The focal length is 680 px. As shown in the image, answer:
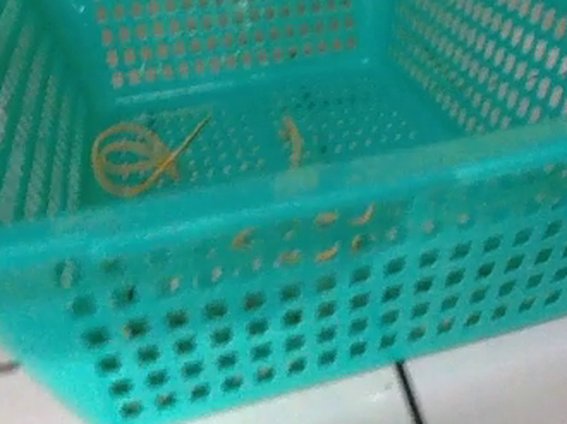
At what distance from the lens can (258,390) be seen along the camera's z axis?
0.752 ft

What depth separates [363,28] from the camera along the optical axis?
47.6 cm

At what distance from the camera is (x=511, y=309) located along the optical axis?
23.3cm

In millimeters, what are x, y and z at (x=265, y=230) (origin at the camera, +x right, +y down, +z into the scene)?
(-4, 5, 170)

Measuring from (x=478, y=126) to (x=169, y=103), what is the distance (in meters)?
0.207

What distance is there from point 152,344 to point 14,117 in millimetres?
147

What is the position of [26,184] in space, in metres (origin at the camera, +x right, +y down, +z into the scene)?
(-0.098, -0.010, 0.277)

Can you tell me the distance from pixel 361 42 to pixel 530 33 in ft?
0.623

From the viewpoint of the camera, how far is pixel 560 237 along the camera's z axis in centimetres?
20.6

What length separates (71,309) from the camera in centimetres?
17.8

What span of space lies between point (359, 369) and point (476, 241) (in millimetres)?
71

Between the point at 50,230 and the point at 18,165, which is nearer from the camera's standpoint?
the point at 50,230

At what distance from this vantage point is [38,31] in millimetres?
393

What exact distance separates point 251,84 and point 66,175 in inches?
6.68

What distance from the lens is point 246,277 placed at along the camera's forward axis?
182 mm

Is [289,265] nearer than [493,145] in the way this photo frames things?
No

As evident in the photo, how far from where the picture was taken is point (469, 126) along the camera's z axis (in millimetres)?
363

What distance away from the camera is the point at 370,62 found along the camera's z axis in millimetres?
478

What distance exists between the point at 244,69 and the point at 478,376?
0.980 ft

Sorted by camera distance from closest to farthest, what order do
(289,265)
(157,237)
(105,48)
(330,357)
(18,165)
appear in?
(157,237), (289,265), (330,357), (18,165), (105,48)

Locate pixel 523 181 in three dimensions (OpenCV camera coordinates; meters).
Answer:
(0.066, -0.009, 0.182)

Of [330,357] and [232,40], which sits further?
[232,40]

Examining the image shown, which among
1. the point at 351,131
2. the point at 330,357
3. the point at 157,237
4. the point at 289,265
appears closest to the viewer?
the point at 157,237
